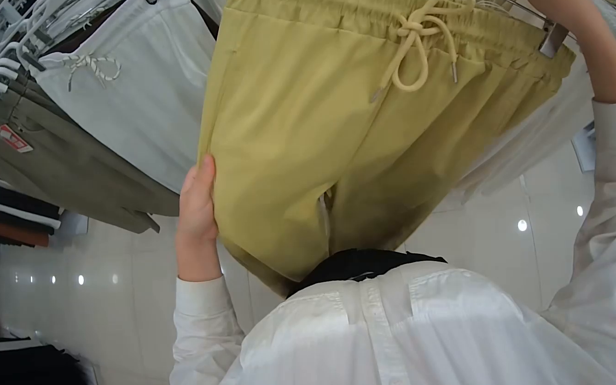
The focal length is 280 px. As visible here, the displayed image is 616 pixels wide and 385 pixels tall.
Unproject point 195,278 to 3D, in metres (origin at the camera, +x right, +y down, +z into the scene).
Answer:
(-0.143, 0.106, 0.323)

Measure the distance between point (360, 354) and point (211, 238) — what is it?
225mm

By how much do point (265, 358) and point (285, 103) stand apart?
221mm

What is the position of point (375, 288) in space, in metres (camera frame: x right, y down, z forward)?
(0.067, 0.095, 0.265)

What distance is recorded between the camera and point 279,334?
0.22m

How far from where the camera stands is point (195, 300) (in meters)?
0.32

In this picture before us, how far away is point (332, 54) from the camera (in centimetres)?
21.5

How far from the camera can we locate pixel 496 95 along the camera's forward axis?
23.6 cm

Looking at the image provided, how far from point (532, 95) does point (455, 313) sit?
243mm

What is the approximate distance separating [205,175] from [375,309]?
0.674 ft

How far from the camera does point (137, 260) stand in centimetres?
150.4

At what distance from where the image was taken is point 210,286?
33.4 cm

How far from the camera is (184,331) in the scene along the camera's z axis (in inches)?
12.36

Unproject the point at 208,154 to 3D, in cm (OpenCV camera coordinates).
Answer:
(-9.8, -3.8, 26.6)

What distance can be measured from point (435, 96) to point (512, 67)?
9.0cm

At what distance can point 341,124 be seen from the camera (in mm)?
262

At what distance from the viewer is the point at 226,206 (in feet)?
0.95
